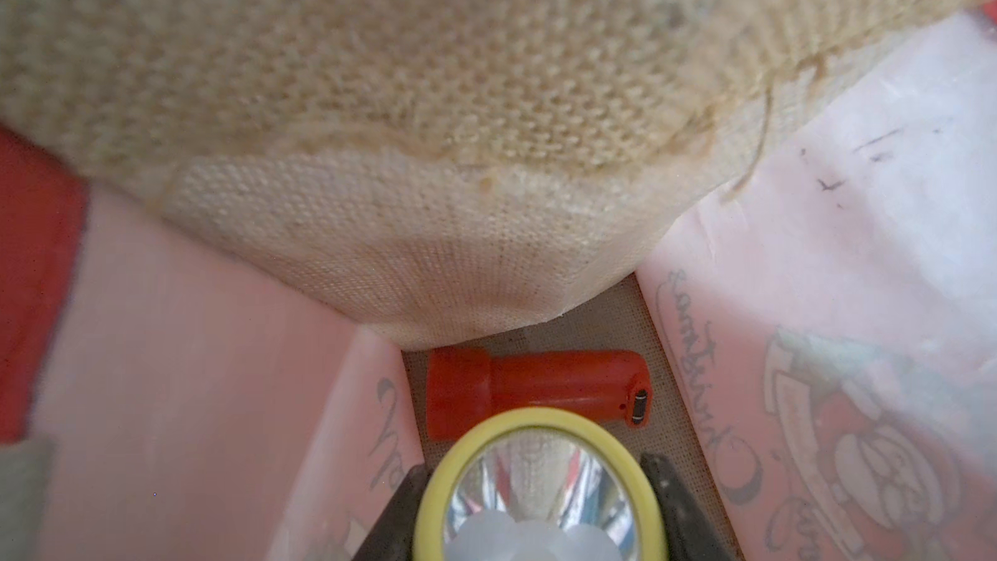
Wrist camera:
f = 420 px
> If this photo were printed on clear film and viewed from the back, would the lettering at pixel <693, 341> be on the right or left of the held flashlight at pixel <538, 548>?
left
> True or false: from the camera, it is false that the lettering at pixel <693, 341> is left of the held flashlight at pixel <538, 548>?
true
